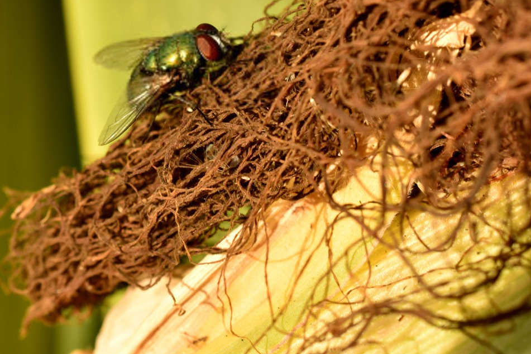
Input: Find the distance between the green bottle fly located at x=161, y=70 and the surface at x=238, y=256.
Output: 1.3cm or so.
Input: Which has the larger depth value, the surface at x=238, y=256 or the surface at x=3, y=155?
Output: The surface at x=3, y=155 sits farther back.
Input: Distance from the surface at x=65, y=247 to the surface at x=252, y=92?
Output: Best guess: 1.7cm.
Input: What's the camera's distance to the green bottle fly?
Output: Depth: 7.2cm.
Input: Give me the range from the camera to the surface at x=252, y=92.
Output: Roughly 6.7cm.
